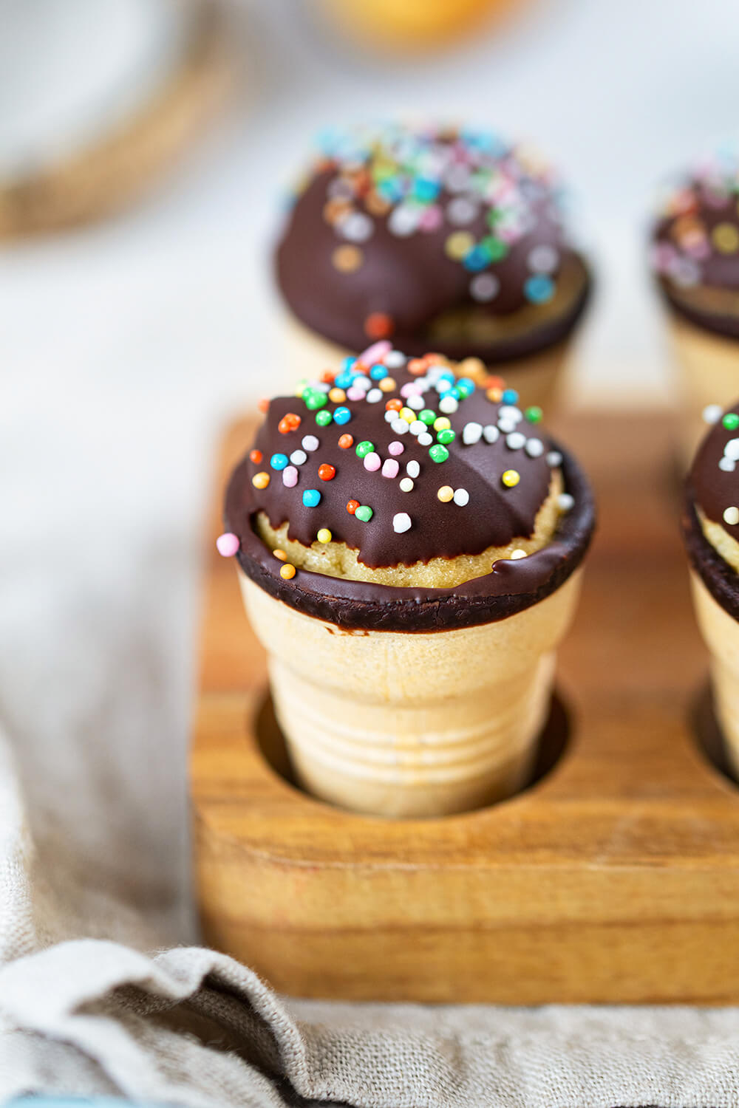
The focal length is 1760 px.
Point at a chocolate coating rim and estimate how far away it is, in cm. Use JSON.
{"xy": [423, 600], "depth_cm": 23.5}
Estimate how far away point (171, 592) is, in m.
0.353
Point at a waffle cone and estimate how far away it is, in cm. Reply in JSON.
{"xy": [412, 706], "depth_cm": 24.9}
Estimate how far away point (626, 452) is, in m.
0.357
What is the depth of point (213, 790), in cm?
26.5
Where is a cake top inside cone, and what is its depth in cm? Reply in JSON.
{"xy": [400, 474], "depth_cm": 24.2}
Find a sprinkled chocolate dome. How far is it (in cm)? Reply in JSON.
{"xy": [430, 245], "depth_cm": 30.0}
